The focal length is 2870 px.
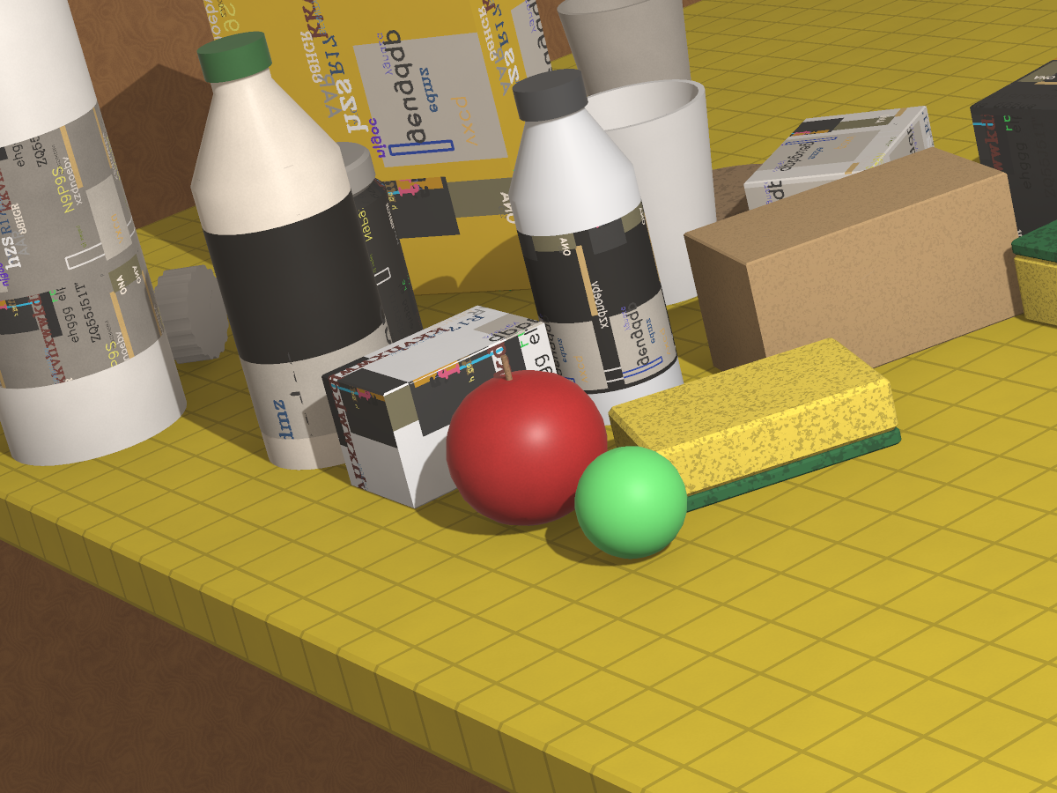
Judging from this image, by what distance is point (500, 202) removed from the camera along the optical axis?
4.653ft

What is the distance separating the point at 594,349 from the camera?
122.1 cm

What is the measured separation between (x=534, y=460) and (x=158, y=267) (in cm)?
56.6

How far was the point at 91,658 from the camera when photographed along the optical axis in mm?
1797

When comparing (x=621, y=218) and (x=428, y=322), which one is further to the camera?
(x=428, y=322)

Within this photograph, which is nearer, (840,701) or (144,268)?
(840,701)

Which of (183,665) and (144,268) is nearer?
(144,268)

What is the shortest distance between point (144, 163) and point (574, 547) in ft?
2.365

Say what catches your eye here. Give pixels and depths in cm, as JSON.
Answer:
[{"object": "box", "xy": [422, 397], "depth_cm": 118.8}, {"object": "sponge", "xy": [764, 421], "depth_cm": 112.2}]

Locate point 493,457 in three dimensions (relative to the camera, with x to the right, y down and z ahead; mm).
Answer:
(-14, 24, 1117)

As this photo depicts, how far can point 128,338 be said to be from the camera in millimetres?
1345

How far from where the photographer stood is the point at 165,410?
136.5 centimetres

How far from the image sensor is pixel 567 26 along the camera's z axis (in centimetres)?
153.9

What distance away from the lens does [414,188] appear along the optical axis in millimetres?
1439

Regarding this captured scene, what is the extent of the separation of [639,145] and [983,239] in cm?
18.1

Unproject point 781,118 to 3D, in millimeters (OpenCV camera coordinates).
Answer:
(142, -156, 1614)

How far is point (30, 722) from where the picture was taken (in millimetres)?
1781

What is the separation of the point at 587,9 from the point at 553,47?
34.5cm
